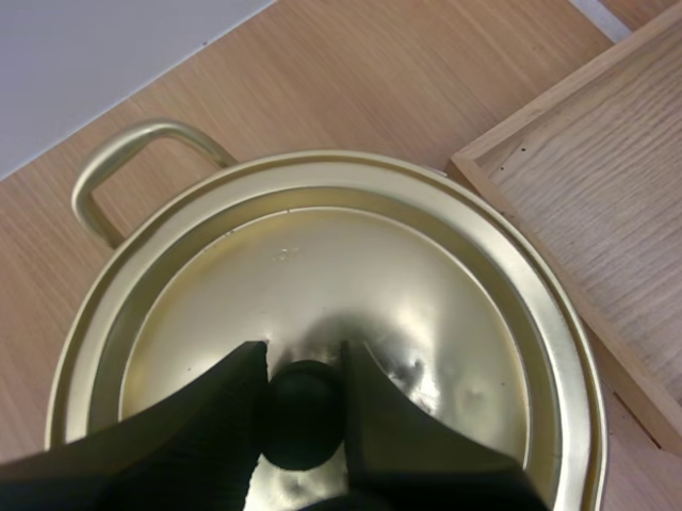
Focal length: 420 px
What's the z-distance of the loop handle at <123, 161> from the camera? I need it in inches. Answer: It's roughly 5.3 inches from the lens.
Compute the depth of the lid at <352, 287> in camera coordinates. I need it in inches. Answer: Close to 5.4 inches.
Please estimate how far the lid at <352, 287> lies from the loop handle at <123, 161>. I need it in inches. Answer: 3.4 inches
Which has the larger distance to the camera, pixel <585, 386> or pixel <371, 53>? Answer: Probably pixel <371, 53>.
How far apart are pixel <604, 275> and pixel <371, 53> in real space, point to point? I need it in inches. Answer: About 6.7 inches apart.
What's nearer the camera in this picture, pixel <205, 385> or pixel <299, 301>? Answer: Going with pixel <205, 385>.
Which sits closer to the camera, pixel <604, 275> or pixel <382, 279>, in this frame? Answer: Should be pixel <382, 279>.
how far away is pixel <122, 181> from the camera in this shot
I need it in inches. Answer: That's 9.1 inches.
